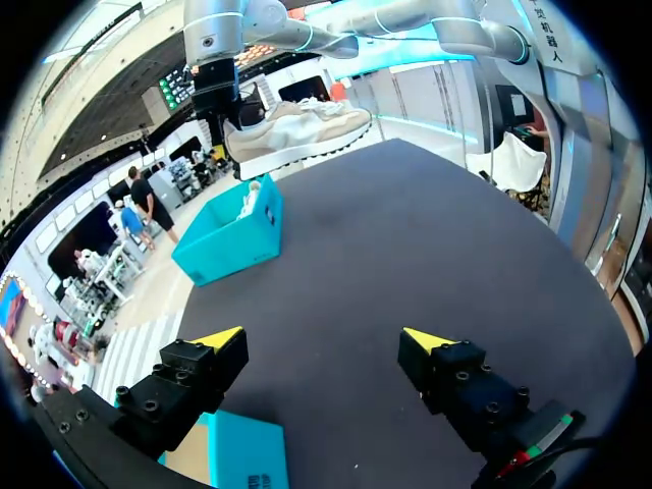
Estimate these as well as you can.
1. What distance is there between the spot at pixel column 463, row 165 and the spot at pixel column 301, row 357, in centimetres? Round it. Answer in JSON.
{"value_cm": 279}
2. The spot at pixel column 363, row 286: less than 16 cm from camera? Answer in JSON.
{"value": false}
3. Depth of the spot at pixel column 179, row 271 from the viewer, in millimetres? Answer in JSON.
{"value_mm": 2552}
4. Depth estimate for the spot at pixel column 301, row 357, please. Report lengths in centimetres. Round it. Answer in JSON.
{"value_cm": 32}
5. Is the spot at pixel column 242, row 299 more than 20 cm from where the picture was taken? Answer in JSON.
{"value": true}
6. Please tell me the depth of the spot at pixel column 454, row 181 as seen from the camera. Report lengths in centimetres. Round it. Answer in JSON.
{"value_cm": 53}
